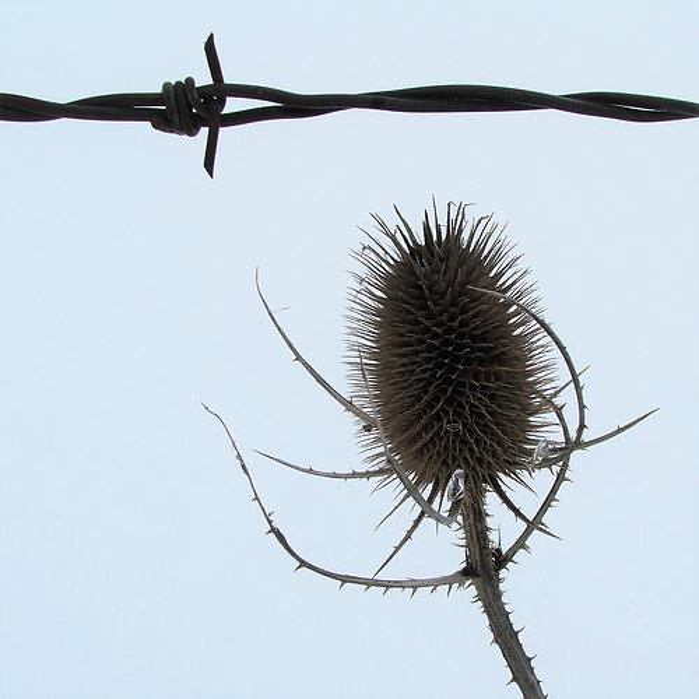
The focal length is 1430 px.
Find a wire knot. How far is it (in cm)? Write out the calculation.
Location: (195, 108)
Opposite edges: (209, 174), (211, 34)
Size in pixels = √((211 − 209)² + (174 − 34)²) = 140 px
Actual size ≈ 3.2 cm
Distance from the camera = focal length × actual size / size in pixels = 1430 × 3.2 / 140 = 32.7 cm
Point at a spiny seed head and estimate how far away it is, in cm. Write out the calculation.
Location: (448, 352)
Opposite edges: (425, 213), (470, 481)
Size in pixels = √((470 − 425)² + (481 − 213)²) = 272 px
Actual size ≈ 7.0 cm
Distance from the camera = focal length × actual size / size in pixels = 1430 × 7.0 / 272 = 36.8 cm
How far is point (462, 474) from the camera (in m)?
0.361
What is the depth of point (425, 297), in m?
0.362
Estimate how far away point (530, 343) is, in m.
0.379
